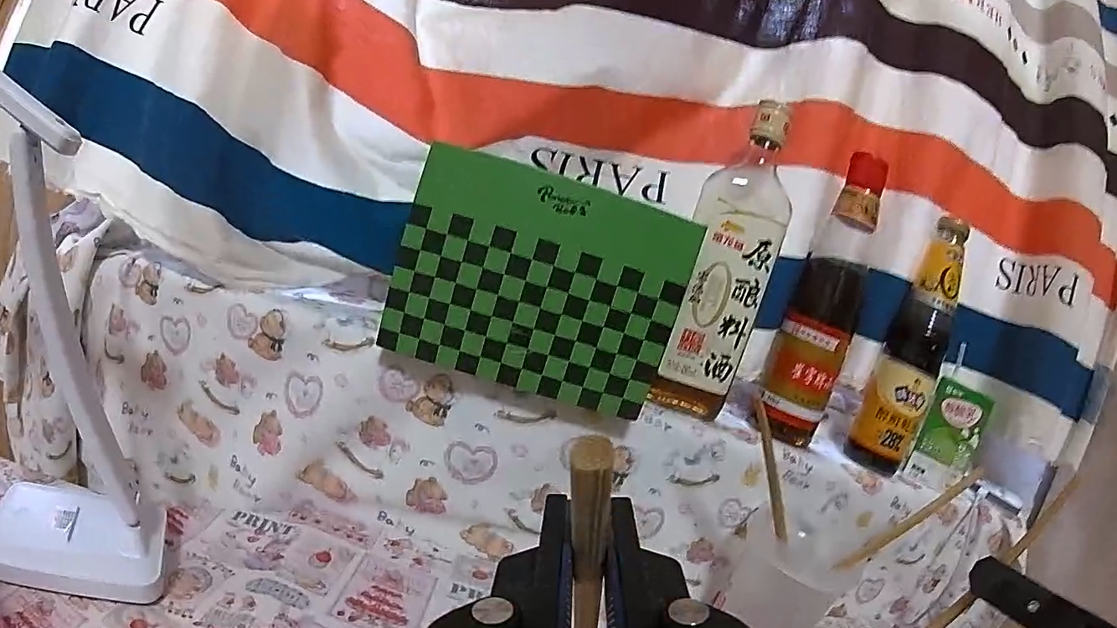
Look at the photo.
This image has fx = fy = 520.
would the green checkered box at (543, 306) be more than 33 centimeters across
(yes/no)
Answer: No.
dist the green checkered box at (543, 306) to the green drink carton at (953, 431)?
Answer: They're about 41.5 centimeters apart.
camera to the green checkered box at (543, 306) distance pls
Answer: I'd estimate 30.1 centimeters.
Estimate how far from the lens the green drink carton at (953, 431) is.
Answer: Somewhere near 40.9 centimeters.
